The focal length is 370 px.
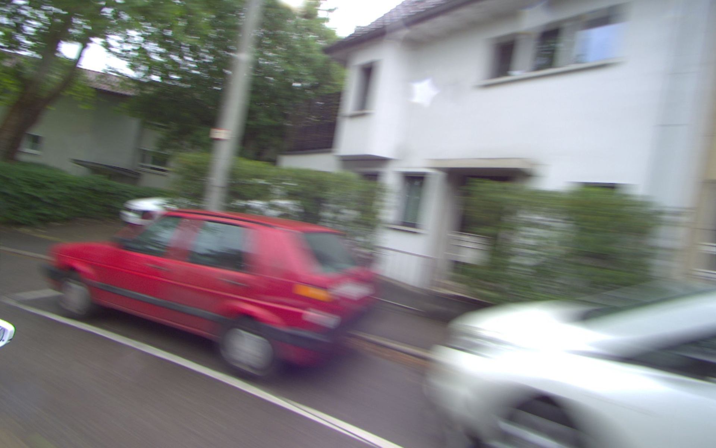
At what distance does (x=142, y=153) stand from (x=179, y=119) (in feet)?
32.4

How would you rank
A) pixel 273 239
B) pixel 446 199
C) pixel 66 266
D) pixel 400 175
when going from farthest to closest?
pixel 400 175 > pixel 446 199 > pixel 66 266 > pixel 273 239

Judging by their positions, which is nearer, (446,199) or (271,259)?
(271,259)

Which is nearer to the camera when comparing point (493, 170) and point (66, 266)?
point (66, 266)

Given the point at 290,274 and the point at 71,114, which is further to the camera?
the point at 71,114

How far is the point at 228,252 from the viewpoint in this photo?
399cm

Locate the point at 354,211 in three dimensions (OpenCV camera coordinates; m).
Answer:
(-0.10, -0.42, 7.03)

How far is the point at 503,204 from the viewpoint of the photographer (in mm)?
5265

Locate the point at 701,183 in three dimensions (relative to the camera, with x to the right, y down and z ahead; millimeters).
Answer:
(4964, -710, 5340)

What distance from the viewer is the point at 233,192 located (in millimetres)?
7347

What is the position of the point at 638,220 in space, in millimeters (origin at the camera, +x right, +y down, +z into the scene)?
(3703, -168, 4878)

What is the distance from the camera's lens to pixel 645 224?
460 cm

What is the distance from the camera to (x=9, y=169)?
9745 millimetres

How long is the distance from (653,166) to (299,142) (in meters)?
11.0

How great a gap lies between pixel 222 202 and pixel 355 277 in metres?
4.50

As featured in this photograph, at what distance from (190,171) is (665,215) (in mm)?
8579

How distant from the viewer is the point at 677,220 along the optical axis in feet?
17.9

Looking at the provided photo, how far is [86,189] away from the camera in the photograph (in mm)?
11486

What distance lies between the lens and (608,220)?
189 inches

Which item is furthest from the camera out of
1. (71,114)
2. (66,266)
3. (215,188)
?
(71,114)

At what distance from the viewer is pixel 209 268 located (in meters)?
3.44

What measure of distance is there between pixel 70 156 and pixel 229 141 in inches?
830

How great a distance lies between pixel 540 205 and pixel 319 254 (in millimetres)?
3318
